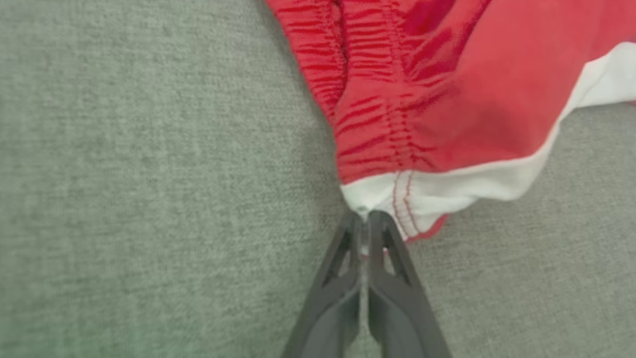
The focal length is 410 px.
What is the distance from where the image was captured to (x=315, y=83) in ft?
0.422

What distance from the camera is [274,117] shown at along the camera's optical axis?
121 mm

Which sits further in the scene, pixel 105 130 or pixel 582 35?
pixel 582 35

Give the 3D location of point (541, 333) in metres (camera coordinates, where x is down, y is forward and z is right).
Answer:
(0.052, 0.124, 0.076)

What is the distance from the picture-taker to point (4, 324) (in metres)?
0.079

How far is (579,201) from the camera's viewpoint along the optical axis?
0.160 m

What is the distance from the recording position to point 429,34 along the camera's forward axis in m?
0.142

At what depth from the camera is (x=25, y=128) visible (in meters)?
0.096

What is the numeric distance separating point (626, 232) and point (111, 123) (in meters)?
0.201

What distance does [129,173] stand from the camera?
0.099 meters

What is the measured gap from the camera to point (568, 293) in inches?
5.34

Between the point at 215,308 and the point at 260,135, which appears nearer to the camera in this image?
the point at 215,308

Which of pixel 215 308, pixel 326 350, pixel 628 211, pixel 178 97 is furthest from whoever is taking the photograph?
pixel 628 211

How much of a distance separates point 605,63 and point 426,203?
137 millimetres

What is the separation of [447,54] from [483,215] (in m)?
0.056

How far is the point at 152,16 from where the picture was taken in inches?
4.87

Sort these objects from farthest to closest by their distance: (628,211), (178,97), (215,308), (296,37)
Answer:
(628,211)
(296,37)
(178,97)
(215,308)

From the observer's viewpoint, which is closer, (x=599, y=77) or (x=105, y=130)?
(x=105, y=130)

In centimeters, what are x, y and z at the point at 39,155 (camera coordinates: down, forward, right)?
(-0.5, 9.4, -6.1)

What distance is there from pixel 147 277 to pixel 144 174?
0.025m

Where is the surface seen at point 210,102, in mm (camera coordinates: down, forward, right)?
(-21, 116, -29)

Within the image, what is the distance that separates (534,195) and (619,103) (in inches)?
4.71

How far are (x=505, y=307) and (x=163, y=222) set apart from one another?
0.105 metres
